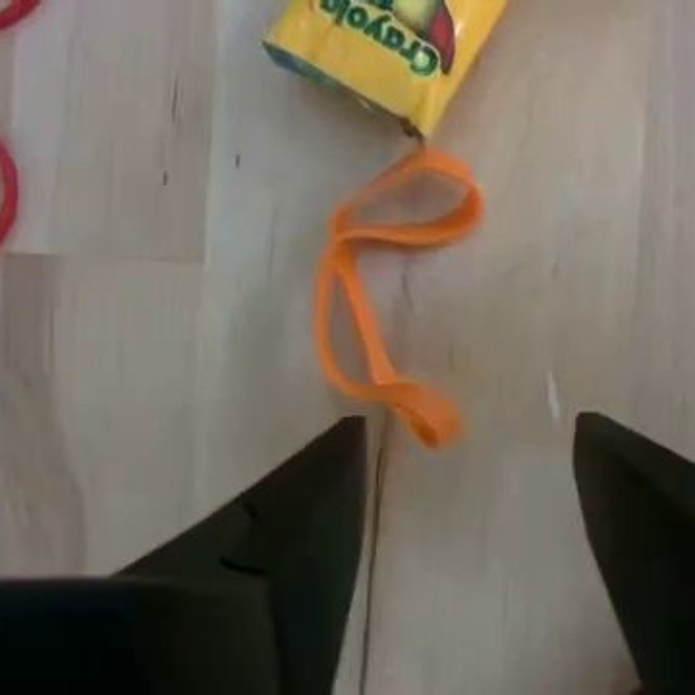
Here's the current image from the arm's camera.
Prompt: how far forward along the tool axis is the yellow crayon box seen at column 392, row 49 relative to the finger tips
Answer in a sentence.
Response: The along-axis distance from the fingertips to the yellow crayon box works out to 2.6 centimetres.

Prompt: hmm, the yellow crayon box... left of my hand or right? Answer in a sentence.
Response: With respect to the fingers, the yellow crayon box is located on the left.

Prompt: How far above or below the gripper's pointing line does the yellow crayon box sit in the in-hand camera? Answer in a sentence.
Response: In the gripper frame, the vertical correction needed to align with the yellow crayon box is 6.5 centimetres up.

